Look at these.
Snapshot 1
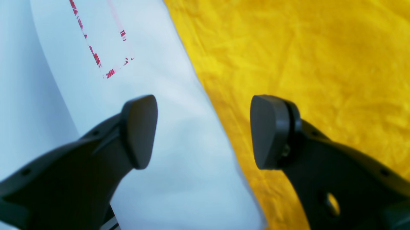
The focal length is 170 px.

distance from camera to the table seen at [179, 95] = 230 millimetres.
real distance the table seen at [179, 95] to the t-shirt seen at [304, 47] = 150 millimetres.
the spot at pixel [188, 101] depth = 225 millimetres.
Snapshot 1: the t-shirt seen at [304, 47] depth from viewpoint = 157 millimetres.
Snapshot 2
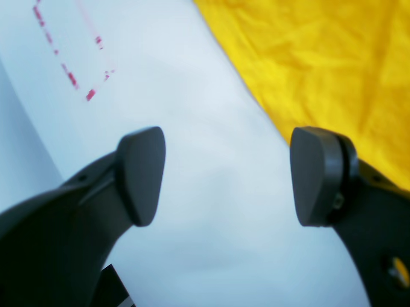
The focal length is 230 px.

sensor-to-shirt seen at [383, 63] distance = 131 millimetres.
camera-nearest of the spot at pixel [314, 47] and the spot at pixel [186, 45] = The spot at pixel [314, 47].
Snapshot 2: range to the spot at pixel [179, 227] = 289 millimetres.
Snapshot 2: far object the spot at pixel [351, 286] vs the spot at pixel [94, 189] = The spot at pixel [351, 286].
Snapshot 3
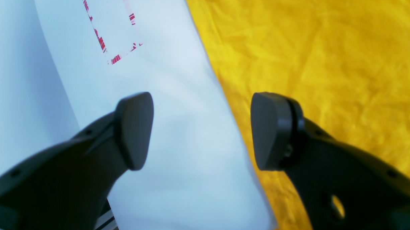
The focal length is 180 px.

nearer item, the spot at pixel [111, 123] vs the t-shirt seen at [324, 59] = The spot at pixel [111, 123].
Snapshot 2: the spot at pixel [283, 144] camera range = 186 millimetres.
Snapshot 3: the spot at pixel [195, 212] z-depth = 260 millimetres.
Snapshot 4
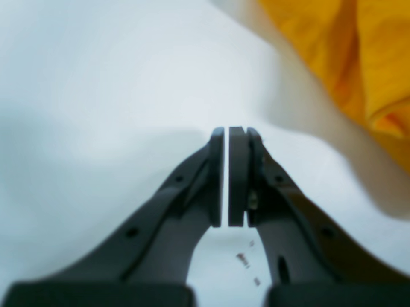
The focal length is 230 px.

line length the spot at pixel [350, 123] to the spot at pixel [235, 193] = 103 millimetres.
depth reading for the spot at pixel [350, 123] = 141 millimetres.
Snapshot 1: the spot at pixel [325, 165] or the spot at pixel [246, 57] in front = The spot at pixel [325, 165].
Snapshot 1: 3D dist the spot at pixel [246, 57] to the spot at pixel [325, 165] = 145 millimetres.
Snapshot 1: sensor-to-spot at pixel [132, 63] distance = 257 millimetres.
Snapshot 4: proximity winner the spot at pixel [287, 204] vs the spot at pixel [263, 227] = The spot at pixel [287, 204].
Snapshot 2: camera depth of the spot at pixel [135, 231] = 349 millimetres.
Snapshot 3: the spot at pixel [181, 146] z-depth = 251 millimetres.
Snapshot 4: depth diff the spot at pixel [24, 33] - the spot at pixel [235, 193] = 66 millimetres.
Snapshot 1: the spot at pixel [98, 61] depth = 292 millimetres.
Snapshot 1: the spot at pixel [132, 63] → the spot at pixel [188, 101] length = 110 millimetres.
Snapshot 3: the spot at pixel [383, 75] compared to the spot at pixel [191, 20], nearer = The spot at pixel [383, 75].
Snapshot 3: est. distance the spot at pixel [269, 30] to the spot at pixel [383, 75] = 100 millimetres.
